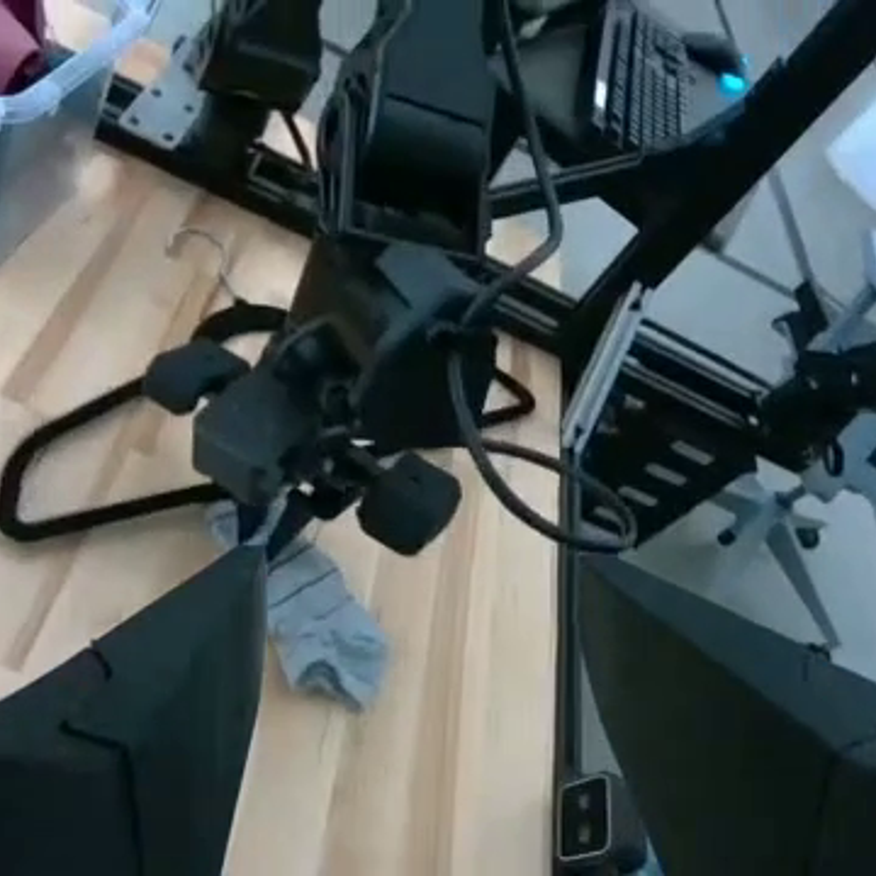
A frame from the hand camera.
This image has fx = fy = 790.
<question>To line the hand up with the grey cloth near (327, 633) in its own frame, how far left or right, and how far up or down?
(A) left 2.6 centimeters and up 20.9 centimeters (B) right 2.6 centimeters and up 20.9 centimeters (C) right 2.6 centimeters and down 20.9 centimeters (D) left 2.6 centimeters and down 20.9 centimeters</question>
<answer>D</answer>
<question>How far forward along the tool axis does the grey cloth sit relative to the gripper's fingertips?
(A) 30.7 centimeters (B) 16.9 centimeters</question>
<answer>A</answer>
